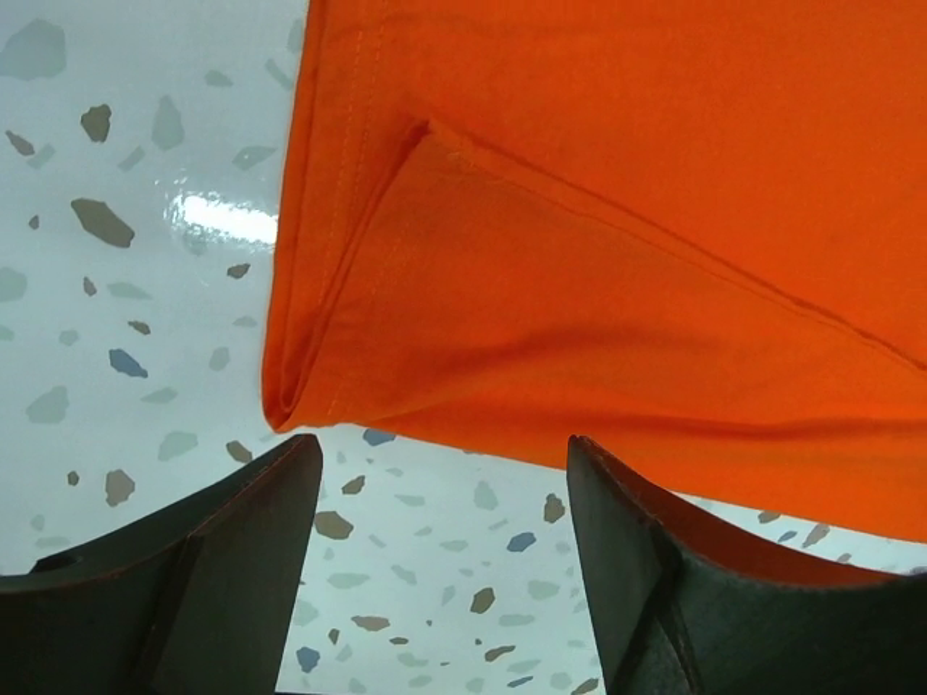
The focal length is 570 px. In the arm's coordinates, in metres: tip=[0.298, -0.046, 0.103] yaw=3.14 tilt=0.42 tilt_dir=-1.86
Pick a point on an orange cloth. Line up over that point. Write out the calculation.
Orange cloth: at (629, 225)
Where the gripper would land: (423, 325)
Offset right in the image: about 0.081 m
Offset up in the image: about 0.038 m
Image right, in the arm's axes = (cos(yaw), sin(yaw)) = (cos(3.14), sin(3.14)) = (-1.000, 0.002)
Image up, in the arm's axes = (-sin(yaw), cos(yaw)) = (-0.002, -1.000)
Move = offset right * image right + offset up * image up = 0.081 * (-1.000, 0.002) + 0.038 * (-0.002, -1.000) = (-0.081, -0.038) m
New position = tip + move = (0.298, -0.046) + (-0.081, -0.038) = (0.217, -0.084) m
Length of the move = sqrt((-0.081)^2 + (-0.038)^2) = 0.089 m
Lined up before moving (within 0.02 m)? 0.089 >= 0.02, so no
